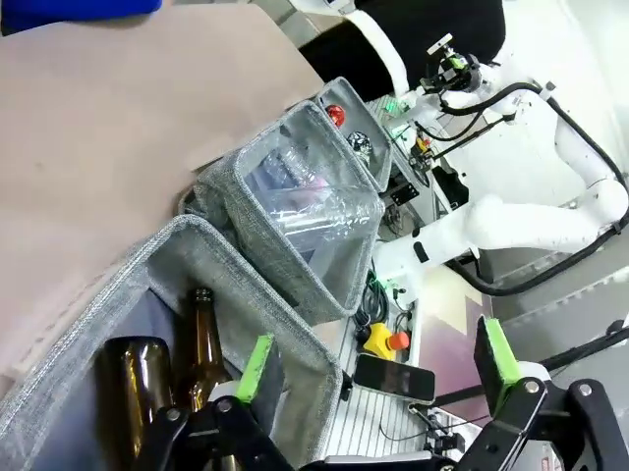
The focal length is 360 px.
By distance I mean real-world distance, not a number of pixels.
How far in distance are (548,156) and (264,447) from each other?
350.9cm

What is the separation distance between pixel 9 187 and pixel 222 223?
22.8 centimetres

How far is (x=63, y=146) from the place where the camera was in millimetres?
286

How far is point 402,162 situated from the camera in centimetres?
183.2

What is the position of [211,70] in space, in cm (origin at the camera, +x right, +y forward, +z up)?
(-17.5, 54.2, 29.1)

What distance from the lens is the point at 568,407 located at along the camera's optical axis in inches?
3.12

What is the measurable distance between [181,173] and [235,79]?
0.276 m

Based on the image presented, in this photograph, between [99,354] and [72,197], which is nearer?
[99,354]

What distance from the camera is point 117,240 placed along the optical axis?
304 millimetres

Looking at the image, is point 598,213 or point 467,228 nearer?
point 598,213

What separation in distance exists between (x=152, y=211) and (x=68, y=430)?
0.773 ft

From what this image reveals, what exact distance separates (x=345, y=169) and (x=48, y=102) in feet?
1.476

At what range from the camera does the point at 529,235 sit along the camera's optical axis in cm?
70.2

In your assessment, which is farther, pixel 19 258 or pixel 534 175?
pixel 534 175

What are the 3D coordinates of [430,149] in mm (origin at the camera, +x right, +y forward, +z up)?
(755, 2184, 593)

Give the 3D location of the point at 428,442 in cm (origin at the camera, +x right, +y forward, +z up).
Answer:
(29.0, 77.3, -51.2)

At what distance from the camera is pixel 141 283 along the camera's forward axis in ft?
0.963

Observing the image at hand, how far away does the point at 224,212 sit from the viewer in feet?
1.205

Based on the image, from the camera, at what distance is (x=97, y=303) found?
187 millimetres

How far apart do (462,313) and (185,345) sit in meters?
1.057

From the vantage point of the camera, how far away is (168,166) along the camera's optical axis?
1.290ft

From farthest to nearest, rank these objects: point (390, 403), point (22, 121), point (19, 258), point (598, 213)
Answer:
1. point (390, 403)
2. point (598, 213)
3. point (22, 121)
4. point (19, 258)

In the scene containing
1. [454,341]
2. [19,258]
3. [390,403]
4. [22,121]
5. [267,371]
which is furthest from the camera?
[454,341]
